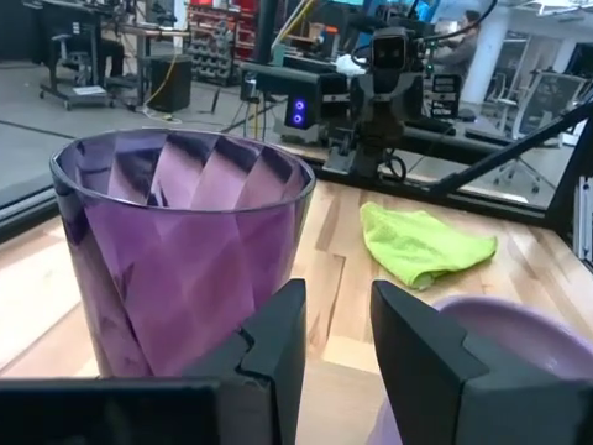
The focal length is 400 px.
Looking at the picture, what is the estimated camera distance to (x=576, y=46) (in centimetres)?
388.3

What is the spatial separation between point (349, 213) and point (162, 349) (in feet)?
1.758

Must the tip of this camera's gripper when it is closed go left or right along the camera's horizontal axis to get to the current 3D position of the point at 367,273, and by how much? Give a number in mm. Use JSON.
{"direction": "right", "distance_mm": 74}

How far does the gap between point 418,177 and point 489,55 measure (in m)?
4.038

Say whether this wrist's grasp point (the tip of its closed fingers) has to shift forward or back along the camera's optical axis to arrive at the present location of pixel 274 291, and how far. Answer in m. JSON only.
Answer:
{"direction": "forward", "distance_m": 0.033}

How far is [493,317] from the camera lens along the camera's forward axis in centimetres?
18.7

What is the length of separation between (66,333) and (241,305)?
270mm

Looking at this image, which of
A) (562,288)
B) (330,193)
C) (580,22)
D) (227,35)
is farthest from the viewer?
(227,35)

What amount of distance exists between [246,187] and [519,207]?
0.745m

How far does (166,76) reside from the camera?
4409 mm

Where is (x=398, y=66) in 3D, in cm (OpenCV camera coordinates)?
(13.4, -20.5, 52.4)

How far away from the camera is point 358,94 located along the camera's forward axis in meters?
0.510

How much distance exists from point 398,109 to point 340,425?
1.215 feet

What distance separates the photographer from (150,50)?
14.686ft

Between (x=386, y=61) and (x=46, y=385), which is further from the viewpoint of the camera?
(x=386, y=61)

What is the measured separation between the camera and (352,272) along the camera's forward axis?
1.588 ft

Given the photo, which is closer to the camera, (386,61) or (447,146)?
(386,61)

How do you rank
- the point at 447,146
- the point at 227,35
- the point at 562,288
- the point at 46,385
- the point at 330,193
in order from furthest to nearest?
1. the point at 227,35
2. the point at 447,146
3. the point at 330,193
4. the point at 562,288
5. the point at 46,385

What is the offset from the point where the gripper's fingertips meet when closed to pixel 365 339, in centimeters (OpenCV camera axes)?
(5.3, 9.0, 26.6)

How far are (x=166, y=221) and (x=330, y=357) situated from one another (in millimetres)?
275

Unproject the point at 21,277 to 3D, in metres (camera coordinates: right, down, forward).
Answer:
(-0.264, 0.053, 0.384)

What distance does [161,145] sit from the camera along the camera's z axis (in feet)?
0.590

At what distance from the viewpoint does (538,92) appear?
13.113 ft

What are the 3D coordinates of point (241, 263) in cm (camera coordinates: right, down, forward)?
(-1.7, 1.3, 12.2)

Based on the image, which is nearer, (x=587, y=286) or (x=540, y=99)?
(x=587, y=286)

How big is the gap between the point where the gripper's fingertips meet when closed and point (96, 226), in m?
0.070

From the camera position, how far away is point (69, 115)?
3.824m
